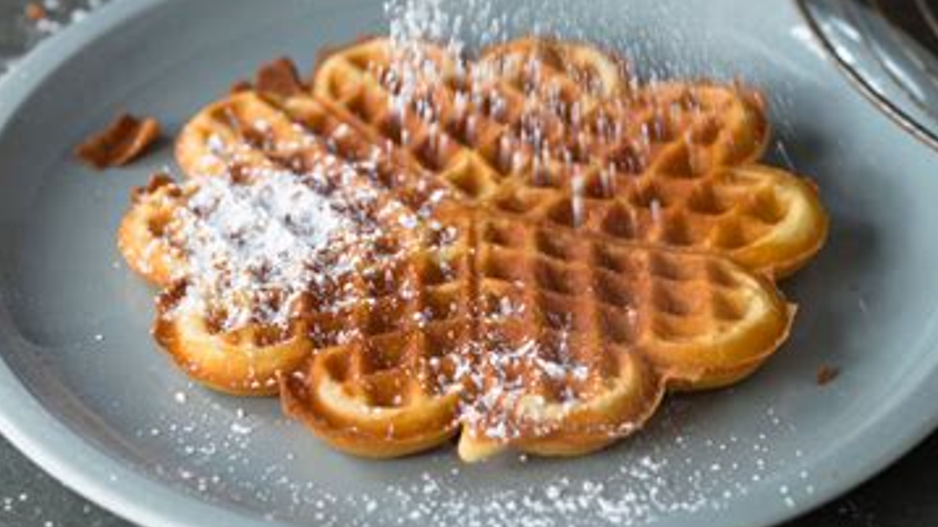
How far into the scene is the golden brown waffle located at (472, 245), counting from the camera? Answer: Approx. 0.787m.
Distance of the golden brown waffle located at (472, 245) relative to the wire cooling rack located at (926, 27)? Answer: Approx. 0.170m.
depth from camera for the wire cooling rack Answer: Approx. 0.895m.
